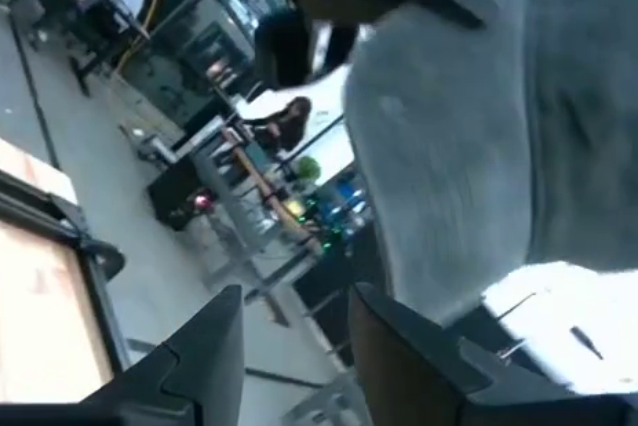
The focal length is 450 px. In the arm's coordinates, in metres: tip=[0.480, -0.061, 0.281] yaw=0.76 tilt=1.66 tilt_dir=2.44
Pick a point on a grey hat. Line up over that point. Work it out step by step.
Grey hat: pixel (516, 150)
Going straight down, the gripper lands: below the picture
Offset right in the picture ≈ 0.033 m
Offset up in the picture ≈ 0.077 m
Picture right, in the arm's axes = (cos(yaw), sin(yaw)) = (cos(0.76), sin(0.76)) = (0.725, 0.689)
Picture up, in the arm's axes = (-sin(yaw), cos(yaw)) = (-0.689, 0.725)
Move = offset right × picture right + offset up × picture up = 0.033 × (0.725, 0.689) + 0.077 × (-0.689, 0.725) = (-0.029, 0.079) m
New position = tip + move = (0.480, -0.061) + (-0.029, 0.079) = (0.451, 0.018) m
Length of the move = √((-0.029)² + 0.079²) = 0.084 m
Lined up before the move (within 0.02 m)? 0.084 ≥ 0.02, so no
